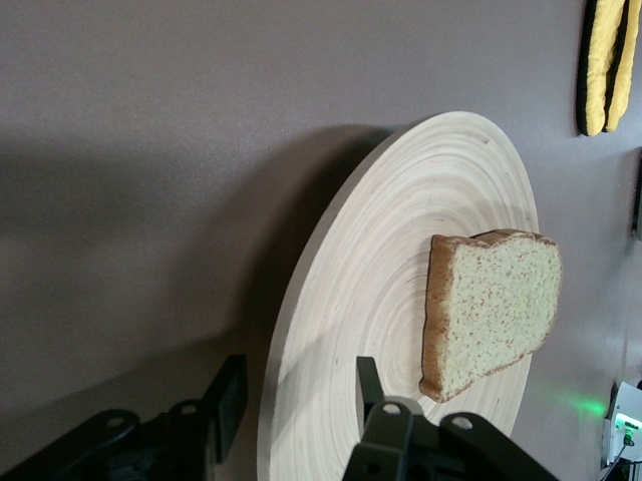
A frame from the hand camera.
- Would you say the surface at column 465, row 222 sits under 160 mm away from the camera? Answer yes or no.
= no
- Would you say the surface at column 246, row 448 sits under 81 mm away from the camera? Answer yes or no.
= no
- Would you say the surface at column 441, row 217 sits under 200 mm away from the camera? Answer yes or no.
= no
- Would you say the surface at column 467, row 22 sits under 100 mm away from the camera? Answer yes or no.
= no
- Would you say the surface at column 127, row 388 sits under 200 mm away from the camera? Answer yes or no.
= yes
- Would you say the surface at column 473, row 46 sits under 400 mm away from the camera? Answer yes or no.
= yes
